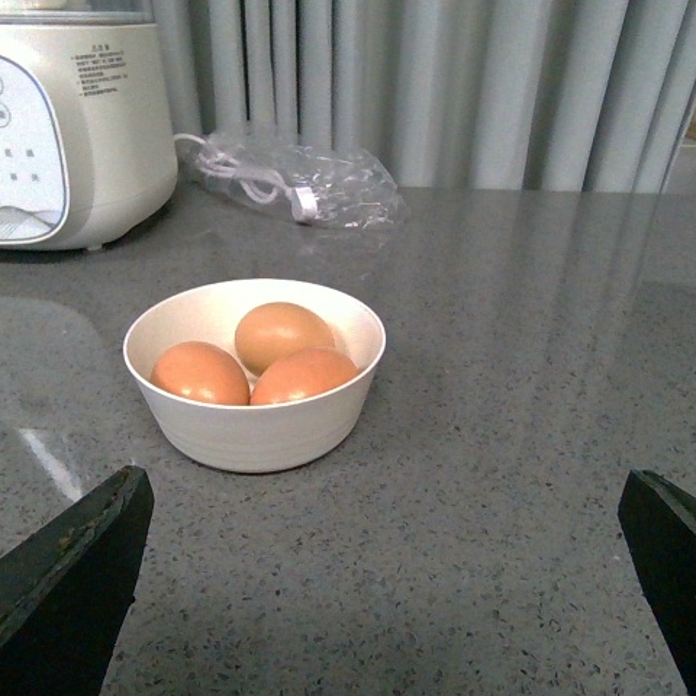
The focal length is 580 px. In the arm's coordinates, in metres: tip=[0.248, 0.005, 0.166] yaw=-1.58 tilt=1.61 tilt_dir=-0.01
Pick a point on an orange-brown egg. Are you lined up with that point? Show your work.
Orange-brown egg: at (197, 370)
Spot straight below the gripper: below the picture
Error right in the picture ≈ -0.066 m
Error up in the picture ≈ 0.137 m
Picture right, in the arm's axes = (cos(yaw), sin(yaw)) = (cos(-1.58), sin(-1.58)) = (-0.009, -1.000)
Picture up, in the arm's axes = (-sin(yaw), cos(yaw)) = (1.000, -0.009)
Move = error right * picture right + error up * picture up = -0.066 * (-0.009, -1.000) + 0.137 * (1.000, -0.009) = (0.138, 0.065) m
Goal = tip + move = (0.248, 0.005) + (0.138, 0.065) = (0.386, 0.070) m
Length of the move = sqrt(0.138^2 + 0.065^2) = 0.153 m
Lined up (within 0.02 m)? 0.153 >= 0.02, so no
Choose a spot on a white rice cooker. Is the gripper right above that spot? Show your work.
White rice cooker: at (19, 131)
Spot straight below the gripper: below the picture
Error right in the picture ≈ -0.218 m
Error up in the picture ≈ 0.331 m
Picture right, in the arm's axes = (cos(yaw), sin(yaw)) = (cos(-1.58), sin(-1.58)) = (-0.009, -1.000)
Picture up, in the arm's axes = (-sin(yaw), cos(yaw)) = (1.000, -0.009)
Move = error right * picture right + error up * picture up = -0.218 * (-0.009, -1.000) + 0.331 * (1.000, -0.009) = (0.333, 0.215) m
Goal = tip + move = (0.248, 0.005) + (0.333, 0.215) = (0.581, 0.220) m
Length of the move = sqrt(0.333^2 + 0.215^2) = 0.396 m
Lined up (within 0.02 m)? 0.396 >= 0.02, so no
